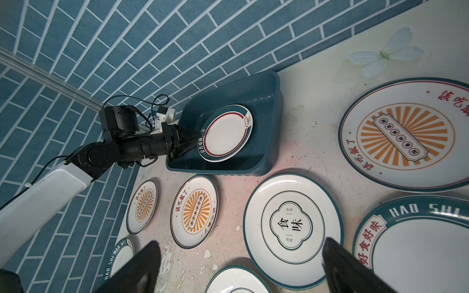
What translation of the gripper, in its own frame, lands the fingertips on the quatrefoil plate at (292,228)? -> 10.4 centimeters to the right, 17.0 centimeters down and 15.5 centimeters forward
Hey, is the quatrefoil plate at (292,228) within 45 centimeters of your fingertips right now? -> Yep
